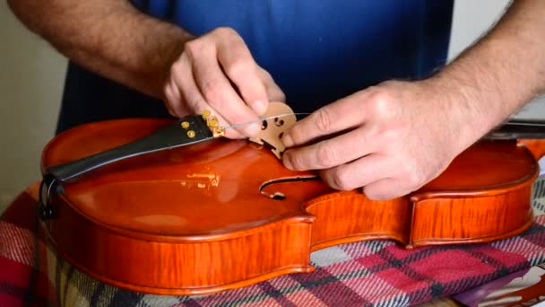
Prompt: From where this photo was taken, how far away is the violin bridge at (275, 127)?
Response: around 74.5 cm

